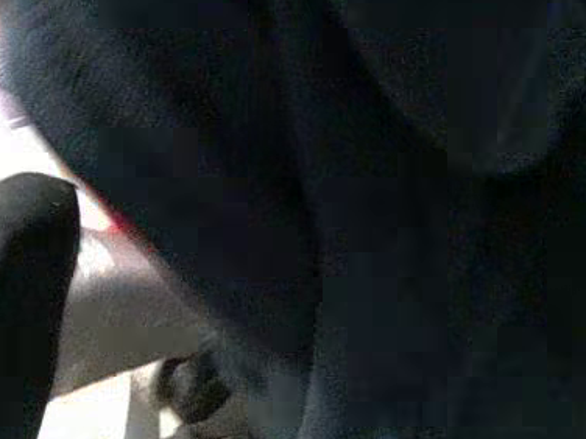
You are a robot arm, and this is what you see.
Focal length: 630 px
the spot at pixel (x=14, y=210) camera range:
74 mm
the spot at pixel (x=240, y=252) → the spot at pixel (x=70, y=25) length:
40 mm
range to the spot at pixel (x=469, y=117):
68 mm
